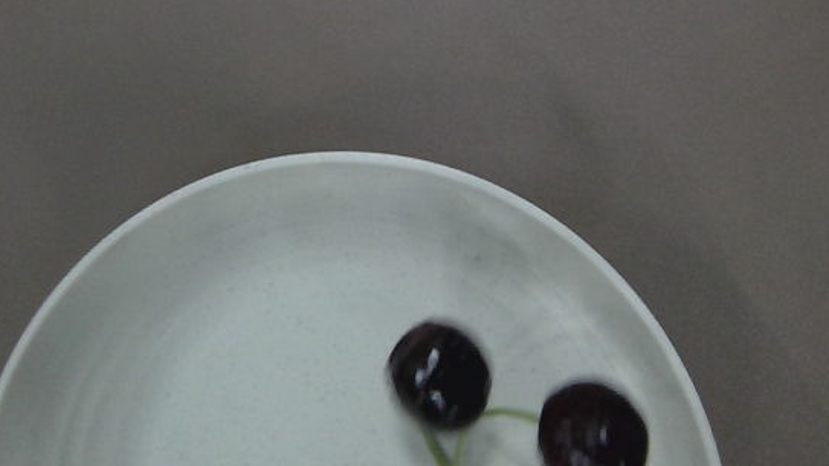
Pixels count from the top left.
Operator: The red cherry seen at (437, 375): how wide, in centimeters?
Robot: 3.0 cm
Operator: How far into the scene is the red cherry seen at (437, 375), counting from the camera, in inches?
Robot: 7.6 in
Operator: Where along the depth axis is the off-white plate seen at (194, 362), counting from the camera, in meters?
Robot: 0.205 m
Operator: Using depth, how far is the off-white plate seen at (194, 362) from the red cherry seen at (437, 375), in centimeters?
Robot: 7.1 cm
